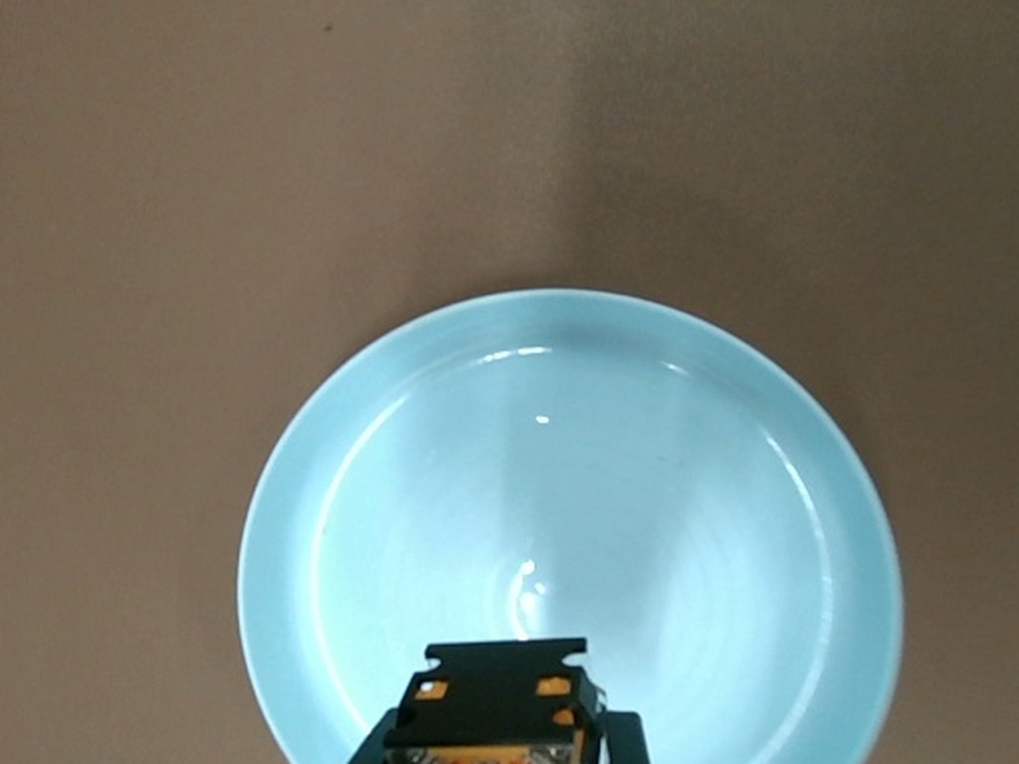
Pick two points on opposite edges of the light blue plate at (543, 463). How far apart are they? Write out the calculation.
Actual size: about 18.0 cm
Opposite edges: (251, 508), (899, 595)
Size in pixels = sqrt((899 - 251)^2 + (595 - 508)^2) = 654 px
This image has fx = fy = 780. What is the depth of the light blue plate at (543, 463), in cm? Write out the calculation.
Distance from the camera = focal length * actual size / size in pixels = 780 * 18.0 / 654 = 21.5 cm
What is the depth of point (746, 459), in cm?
21.0
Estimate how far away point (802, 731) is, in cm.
22.3
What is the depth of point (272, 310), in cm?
22.3
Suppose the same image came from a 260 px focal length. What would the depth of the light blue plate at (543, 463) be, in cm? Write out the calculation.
Distance from the camera = focal length * actual size / size in pixels = 260 * 18.0 / 654 = 7.2 cm
